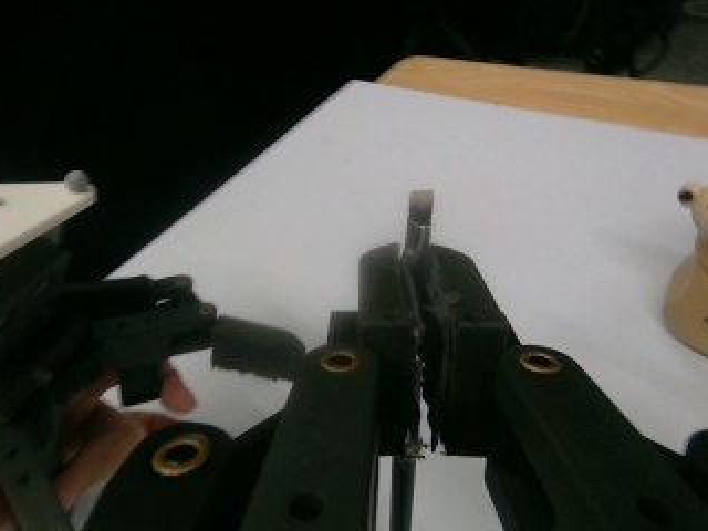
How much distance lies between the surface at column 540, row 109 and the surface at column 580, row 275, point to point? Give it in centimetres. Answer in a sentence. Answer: From the surface at column 540, row 109 to the surface at column 580, row 275 it is 22 cm.
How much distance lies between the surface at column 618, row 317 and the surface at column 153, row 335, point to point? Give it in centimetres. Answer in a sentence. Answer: From the surface at column 618, row 317 to the surface at column 153, row 335 it is 24 cm.
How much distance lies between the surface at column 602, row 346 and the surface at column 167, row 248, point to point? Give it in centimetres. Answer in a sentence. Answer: From the surface at column 602, row 346 to the surface at column 167, row 248 it is 38 cm.
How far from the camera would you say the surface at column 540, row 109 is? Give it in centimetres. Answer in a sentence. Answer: The surface at column 540, row 109 appears at a camera distance of 45 cm.
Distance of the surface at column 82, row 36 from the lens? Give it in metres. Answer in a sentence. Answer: From where the picture was taken, the surface at column 82, row 36 is about 0.79 m away.
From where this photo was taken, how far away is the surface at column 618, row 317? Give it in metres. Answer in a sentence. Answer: The surface at column 618, row 317 appears at a camera distance of 0.27 m.
